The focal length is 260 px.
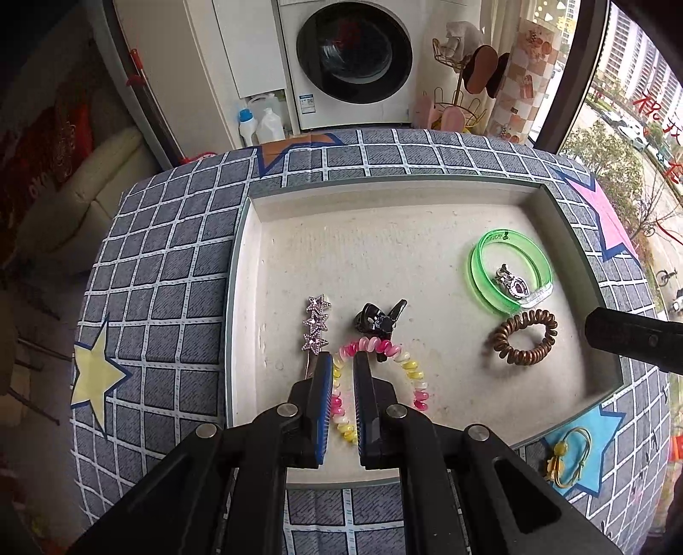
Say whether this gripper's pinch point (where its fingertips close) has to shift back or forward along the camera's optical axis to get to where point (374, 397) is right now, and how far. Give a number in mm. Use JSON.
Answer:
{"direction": "back", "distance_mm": 44}

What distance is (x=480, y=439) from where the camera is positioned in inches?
2.39

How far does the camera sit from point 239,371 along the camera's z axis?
0.493 feet

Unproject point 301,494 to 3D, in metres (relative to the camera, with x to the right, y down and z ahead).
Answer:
(-0.028, 0.133, 0.134)

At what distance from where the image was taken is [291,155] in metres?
0.27

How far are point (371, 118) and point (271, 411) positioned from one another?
54.02 inches

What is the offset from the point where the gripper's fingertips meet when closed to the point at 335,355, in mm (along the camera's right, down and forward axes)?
(-6, 7, 39)

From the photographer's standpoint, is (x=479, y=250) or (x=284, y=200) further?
(x=284, y=200)

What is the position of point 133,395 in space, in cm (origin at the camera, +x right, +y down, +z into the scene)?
(-18.5, 9.1, 16.3)

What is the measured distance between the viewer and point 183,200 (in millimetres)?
255

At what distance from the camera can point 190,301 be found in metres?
0.20

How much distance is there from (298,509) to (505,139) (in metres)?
1.13

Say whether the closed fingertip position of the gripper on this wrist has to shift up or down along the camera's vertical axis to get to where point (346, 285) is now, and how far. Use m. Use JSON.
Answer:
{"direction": "up", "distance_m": 0.039}

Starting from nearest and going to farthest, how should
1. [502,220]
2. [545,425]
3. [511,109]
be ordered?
[545,425]
[502,220]
[511,109]

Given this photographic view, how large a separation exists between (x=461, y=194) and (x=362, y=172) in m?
0.10

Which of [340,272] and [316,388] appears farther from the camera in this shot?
[340,272]

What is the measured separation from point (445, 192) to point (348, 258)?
0.352 feet

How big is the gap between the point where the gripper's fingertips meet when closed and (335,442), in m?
0.06

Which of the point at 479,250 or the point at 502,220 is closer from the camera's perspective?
the point at 479,250

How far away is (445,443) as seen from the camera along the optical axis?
6.6 cm

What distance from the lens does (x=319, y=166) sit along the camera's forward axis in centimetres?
25.4

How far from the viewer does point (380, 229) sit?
0.21 meters

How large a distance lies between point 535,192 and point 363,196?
180 millimetres

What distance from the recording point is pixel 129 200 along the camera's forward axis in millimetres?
270

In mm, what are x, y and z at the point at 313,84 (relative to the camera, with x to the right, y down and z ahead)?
(-140, -935, 913)

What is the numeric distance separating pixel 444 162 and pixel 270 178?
0.19 m

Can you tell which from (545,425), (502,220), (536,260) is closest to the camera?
(545,425)
